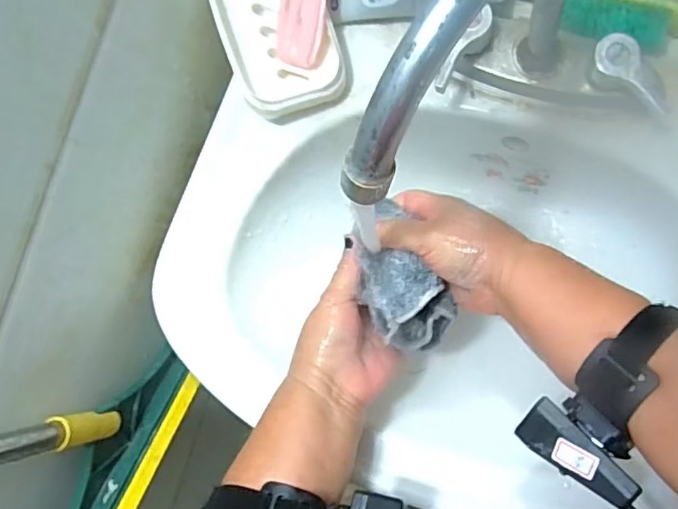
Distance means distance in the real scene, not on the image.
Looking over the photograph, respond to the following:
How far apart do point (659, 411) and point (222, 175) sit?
1.177 ft

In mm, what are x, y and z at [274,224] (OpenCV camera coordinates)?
(-53, -25, 492)

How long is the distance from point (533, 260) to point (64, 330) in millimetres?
323

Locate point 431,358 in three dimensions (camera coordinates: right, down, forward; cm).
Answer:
(8.3, 9.2, 48.1)

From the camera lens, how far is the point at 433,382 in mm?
472

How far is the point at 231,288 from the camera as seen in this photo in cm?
47.1

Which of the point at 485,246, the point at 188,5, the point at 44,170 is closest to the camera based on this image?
the point at 485,246

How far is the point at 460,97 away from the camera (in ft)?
1.397

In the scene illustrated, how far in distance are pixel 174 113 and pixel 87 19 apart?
0.327 feet

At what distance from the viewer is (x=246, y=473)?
12.67 inches

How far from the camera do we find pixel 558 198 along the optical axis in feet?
1.589

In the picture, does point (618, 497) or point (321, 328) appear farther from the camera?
point (321, 328)

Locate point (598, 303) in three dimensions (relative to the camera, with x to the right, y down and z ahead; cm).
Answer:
(14.4, 2.8, 29.0)

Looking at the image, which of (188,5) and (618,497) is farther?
(188,5)

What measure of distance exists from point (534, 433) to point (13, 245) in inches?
12.80

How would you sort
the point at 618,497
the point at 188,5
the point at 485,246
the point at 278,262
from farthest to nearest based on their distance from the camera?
the point at 278,262 → the point at 188,5 → the point at 485,246 → the point at 618,497

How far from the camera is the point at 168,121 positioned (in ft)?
1.481

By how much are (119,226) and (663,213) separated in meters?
0.417

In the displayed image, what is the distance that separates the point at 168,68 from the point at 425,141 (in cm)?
21.0

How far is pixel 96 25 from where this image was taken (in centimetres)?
37.2

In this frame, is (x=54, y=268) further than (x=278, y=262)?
No

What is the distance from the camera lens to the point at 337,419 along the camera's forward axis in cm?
35.0

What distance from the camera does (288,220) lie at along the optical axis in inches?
19.68
